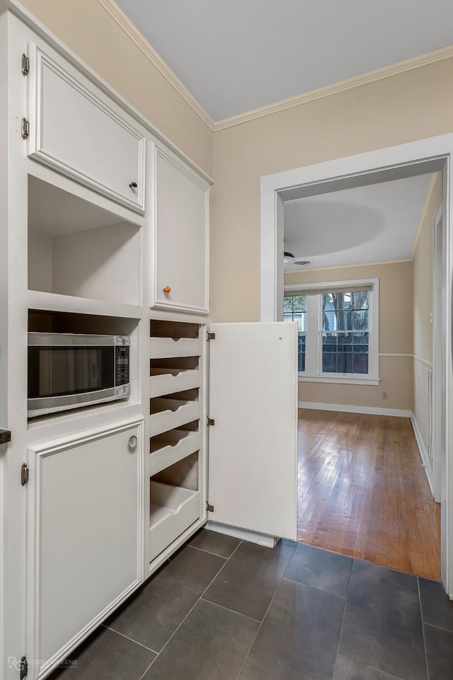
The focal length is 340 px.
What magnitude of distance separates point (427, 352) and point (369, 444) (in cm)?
127

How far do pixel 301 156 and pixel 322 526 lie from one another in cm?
219

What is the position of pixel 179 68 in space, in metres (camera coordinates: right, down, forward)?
(-0.24, -1.37, 1.73)

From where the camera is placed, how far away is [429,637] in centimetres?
132

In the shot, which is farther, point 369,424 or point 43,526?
point 369,424

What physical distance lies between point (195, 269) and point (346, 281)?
456cm

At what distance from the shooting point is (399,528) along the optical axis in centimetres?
212

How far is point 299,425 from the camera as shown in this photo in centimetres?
488

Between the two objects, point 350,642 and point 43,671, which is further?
point 350,642

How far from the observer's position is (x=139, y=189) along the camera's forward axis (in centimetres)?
147

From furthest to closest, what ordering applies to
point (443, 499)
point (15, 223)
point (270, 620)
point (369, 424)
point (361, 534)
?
point (369, 424) → point (361, 534) → point (443, 499) → point (270, 620) → point (15, 223)

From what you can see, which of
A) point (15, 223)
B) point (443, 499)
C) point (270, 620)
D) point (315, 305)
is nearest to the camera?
point (15, 223)

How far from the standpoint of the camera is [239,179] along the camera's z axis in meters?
2.07

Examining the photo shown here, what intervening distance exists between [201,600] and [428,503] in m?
1.85

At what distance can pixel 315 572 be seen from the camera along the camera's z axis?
5.54ft

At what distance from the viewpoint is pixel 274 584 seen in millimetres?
1589

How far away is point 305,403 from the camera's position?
6148 mm

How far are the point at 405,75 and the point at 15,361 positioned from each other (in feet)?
6.92

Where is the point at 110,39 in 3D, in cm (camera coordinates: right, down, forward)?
(-48, -123, 141)

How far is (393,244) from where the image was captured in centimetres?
459

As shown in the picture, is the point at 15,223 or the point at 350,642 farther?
the point at 350,642

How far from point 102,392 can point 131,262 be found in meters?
0.58

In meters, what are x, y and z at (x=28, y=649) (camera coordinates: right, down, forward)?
(-0.58, 0.91, 1.01)
